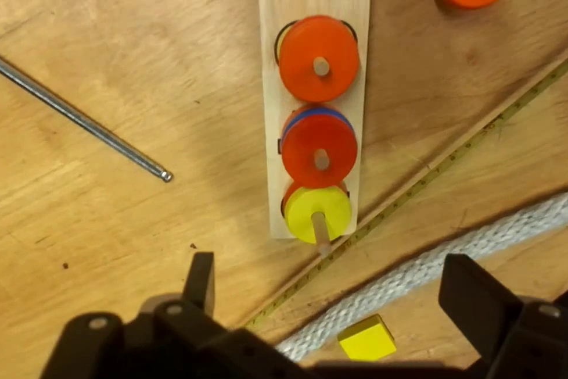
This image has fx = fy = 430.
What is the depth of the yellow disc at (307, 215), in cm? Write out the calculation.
True size ≈ 3.6 cm
Edge pixels: (283, 216), (351, 214)
Apparent size = √((351 - 283)² + (216 - 214)²) = 68 px
Distance from the camera = focal length × true size / apparent size = 430 × 3.6 / 68 = 22.8 cm
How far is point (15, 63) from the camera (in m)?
0.245
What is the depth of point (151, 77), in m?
0.245
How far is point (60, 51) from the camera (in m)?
0.241
